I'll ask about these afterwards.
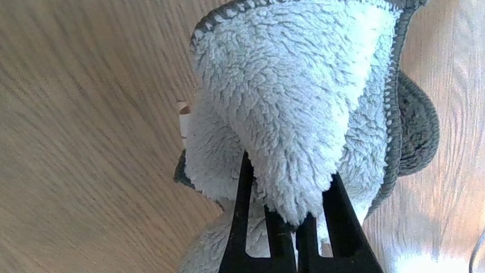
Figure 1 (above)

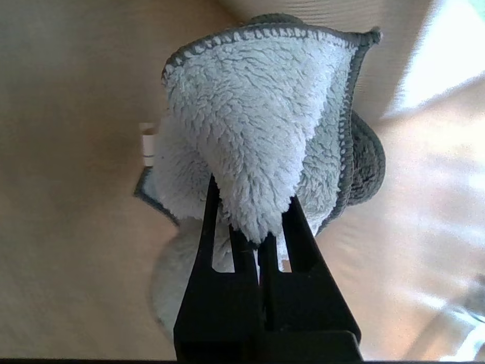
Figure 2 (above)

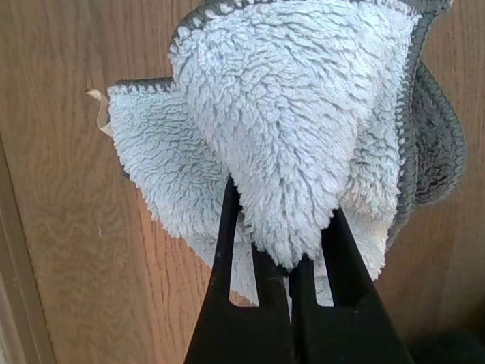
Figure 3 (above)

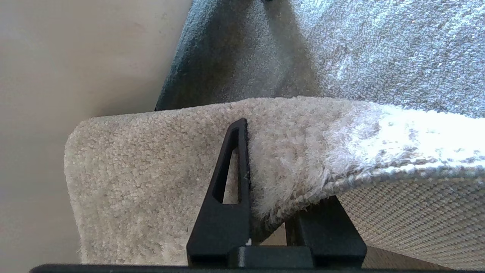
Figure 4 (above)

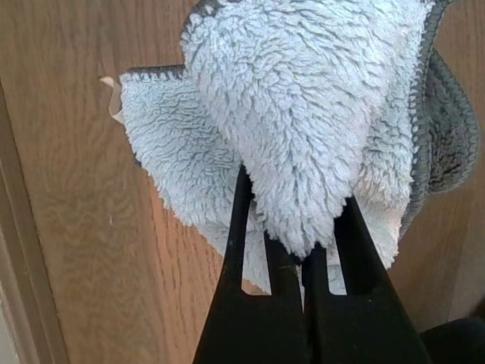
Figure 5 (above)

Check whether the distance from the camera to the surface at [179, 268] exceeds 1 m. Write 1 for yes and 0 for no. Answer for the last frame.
0
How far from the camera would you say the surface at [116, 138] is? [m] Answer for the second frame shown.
0.235 m.
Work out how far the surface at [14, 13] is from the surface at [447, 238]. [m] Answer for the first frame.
0.630 m.
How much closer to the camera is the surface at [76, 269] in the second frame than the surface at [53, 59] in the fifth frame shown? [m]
0.219 m.
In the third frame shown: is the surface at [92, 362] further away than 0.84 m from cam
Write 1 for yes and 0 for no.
0
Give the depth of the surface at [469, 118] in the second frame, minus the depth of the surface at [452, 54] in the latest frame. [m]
0.191 m.
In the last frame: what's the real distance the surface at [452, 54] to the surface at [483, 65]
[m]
0.034 m.
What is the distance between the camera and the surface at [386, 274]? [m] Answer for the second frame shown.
0.551 m.
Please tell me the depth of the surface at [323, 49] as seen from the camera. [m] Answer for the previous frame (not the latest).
0.311 m.
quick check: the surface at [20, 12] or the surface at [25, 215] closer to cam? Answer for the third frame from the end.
The surface at [20, 12].
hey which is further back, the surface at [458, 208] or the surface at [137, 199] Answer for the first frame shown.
The surface at [458, 208].
